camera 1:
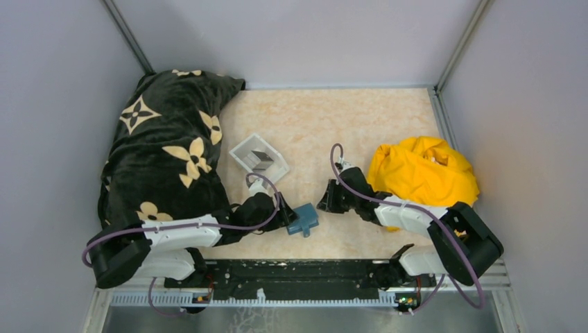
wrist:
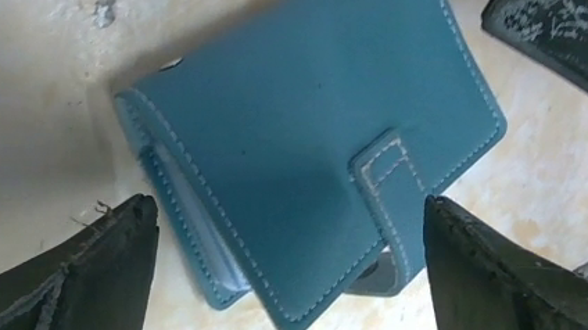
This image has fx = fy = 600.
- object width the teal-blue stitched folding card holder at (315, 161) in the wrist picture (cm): 10.7
